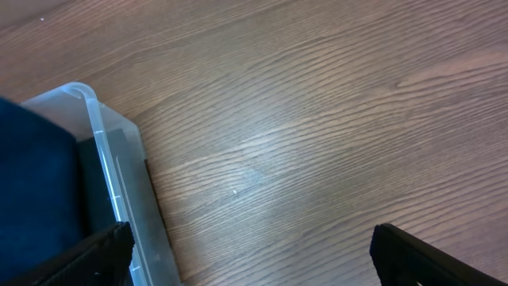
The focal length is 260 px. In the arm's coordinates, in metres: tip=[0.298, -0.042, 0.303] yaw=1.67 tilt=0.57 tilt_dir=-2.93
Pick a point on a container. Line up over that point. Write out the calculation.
Container: at (69, 106)
Going straight down, the gripper lands at: (266, 190)
Offset right in the picture ≈ -0.258 m
Offset up in the picture ≈ 0.111 m
Picture right, in the arm's axes = (cos(yaw), sin(yaw)) = (cos(1.67), sin(1.67)) = (-0.099, 0.995)
Picture up, in the arm's axes = (-sin(yaw), cos(yaw)) = (-0.995, -0.099)
Move = offset right × picture right + offset up × picture up = -0.258 × (-0.099, 0.995) + 0.111 × (-0.995, -0.099) = (-0.085, -0.268) m
Goal = tip + move = (0.298, -0.042) + (-0.085, -0.268) = (0.213, -0.310) m
Length of the move = √((-0.085)² + (-0.268)²) = 0.281 m
Lined up before the move (within 0.02 m)? 0.281 ≥ 0.02, so no
